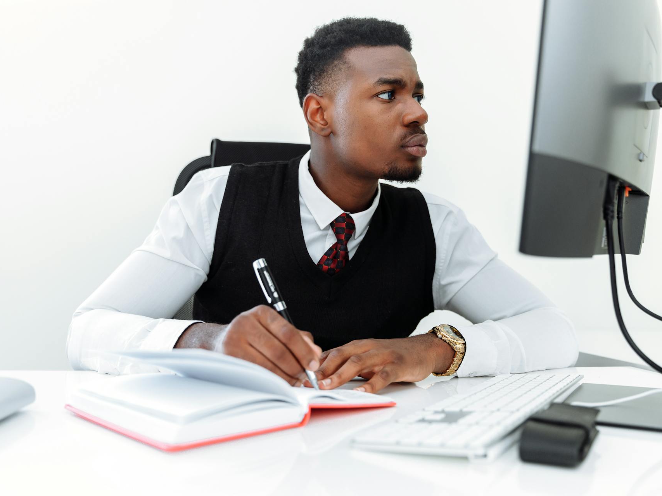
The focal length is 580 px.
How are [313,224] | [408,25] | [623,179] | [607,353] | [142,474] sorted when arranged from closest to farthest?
[142,474] < [623,179] < [313,224] < [607,353] < [408,25]

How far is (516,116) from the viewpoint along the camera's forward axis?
2066mm

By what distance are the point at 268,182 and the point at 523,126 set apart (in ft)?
3.76

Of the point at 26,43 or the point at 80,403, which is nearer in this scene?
the point at 80,403

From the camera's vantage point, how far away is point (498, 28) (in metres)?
2.03

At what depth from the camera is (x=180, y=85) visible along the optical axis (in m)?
1.84

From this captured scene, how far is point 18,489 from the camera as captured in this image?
17.6 inches

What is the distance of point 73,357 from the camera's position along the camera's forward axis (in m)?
1.03

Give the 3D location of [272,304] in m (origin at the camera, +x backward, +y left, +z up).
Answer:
(-0.85, 0.09, -0.08)

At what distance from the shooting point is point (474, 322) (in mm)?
1378

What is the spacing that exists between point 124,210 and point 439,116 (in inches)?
43.4

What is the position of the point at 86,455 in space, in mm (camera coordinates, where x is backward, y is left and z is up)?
(-525, 225, -190)

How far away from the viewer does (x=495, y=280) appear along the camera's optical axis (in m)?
1.35

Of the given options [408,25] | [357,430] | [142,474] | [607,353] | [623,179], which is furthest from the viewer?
[408,25]

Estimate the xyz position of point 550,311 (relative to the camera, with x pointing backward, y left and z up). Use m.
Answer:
(-1.23, -0.46, -0.13)

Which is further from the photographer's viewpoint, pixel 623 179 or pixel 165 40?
pixel 165 40

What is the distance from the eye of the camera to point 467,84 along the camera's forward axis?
2.03 m

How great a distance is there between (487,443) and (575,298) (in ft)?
5.80

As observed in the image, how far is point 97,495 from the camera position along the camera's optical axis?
0.43 m

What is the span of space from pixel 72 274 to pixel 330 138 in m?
0.96

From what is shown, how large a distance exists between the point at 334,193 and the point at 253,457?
0.97 metres

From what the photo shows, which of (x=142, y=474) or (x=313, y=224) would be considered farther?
(x=313, y=224)

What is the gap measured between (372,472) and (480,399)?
23 centimetres
